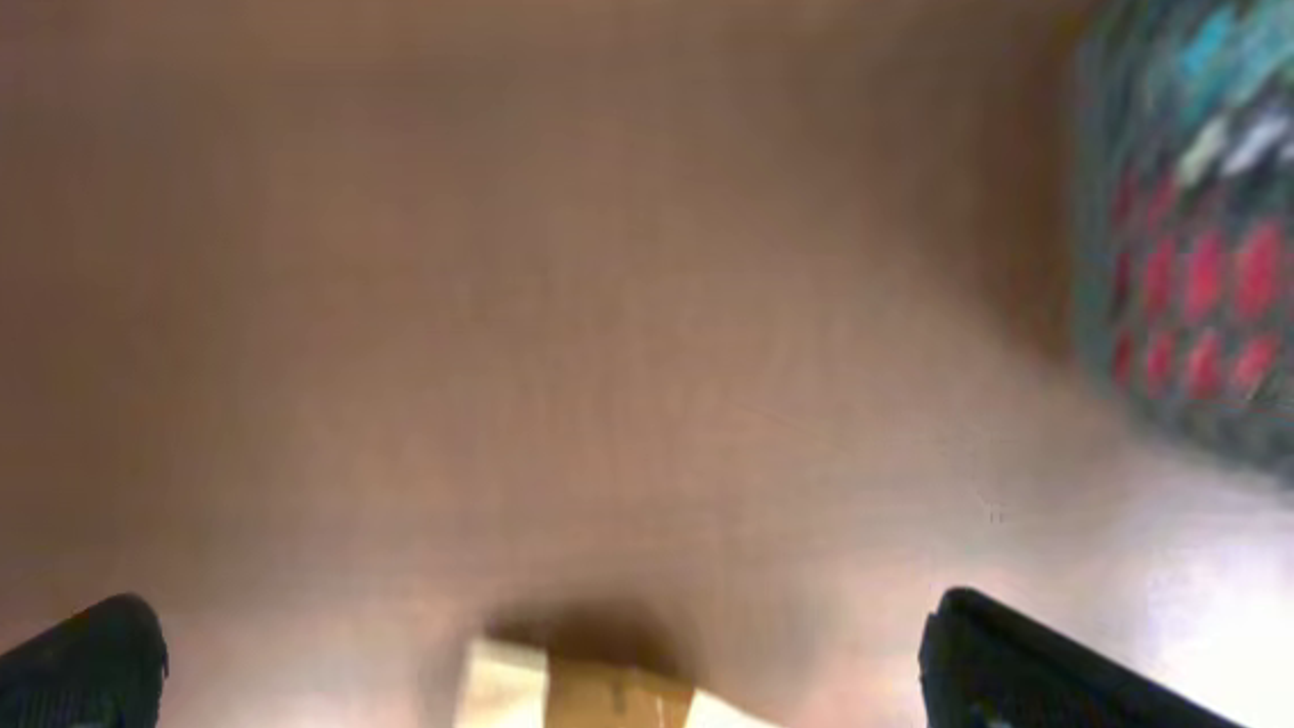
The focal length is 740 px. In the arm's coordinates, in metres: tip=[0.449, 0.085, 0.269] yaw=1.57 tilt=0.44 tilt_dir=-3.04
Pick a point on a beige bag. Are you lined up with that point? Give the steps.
Beige bag: pixel (567, 722)
Going straight down, the gripper lands at: (591, 431)
Error right in the picture ≈ -0.009 m
Error up in the picture ≈ -0.132 m
Picture right, in the arm's axes = (cos(yaw), sin(yaw)) = (cos(1.57), sin(1.57)) = (0.001, 1.000)
Picture up, in the arm's axes = (-sin(yaw), cos(yaw)) = (-1.000, 0.001)
Move = error right × picture right + error up × picture up = -0.009 × (0.001, 1.000) + (-0.132) × (-1.000, 0.001) = (0.132, -0.009) m
Target = tip + move = (0.449, 0.085) + (0.132, -0.009) = (0.581, 0.076) m
Distance to move = √(0.132² + (-0.009)²) = 0.132 m
Lined up (within 0.02 m)? 0.132 ≥ 0.02, so no
